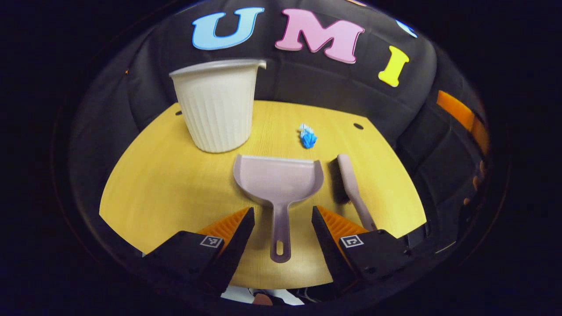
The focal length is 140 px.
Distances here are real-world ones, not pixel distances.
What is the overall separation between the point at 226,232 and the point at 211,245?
1.08 inches

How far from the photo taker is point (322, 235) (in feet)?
0.34

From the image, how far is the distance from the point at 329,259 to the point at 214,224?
10.1cm

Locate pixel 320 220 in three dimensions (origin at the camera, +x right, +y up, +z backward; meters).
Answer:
(0.037, -0.062, -0.115)

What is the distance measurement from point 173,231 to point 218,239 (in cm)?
18.8

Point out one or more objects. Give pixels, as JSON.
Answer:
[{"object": "dustpan", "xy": [278, 182]}, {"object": "bin", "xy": [217, 105]}, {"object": "trash", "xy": [308, 137]}, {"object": "broom", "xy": [351, 186]}, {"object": "desk", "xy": [162, 188]}]

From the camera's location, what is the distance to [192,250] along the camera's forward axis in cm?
5.4

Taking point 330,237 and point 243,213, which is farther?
point 243,213

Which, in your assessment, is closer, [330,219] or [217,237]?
[217,237]

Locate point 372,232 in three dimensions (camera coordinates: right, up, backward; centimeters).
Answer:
(6.6, -5.9, -7.2)

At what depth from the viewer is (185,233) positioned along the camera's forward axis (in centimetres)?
7.1

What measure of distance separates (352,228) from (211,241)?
10.7cm

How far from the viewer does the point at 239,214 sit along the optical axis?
128 mm

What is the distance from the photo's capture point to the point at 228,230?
0.314 feet

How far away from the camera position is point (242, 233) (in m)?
0.11

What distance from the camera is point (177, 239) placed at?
6.1 centimetres

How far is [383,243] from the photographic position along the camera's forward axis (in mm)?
56

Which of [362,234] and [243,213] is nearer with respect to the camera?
[362,234]
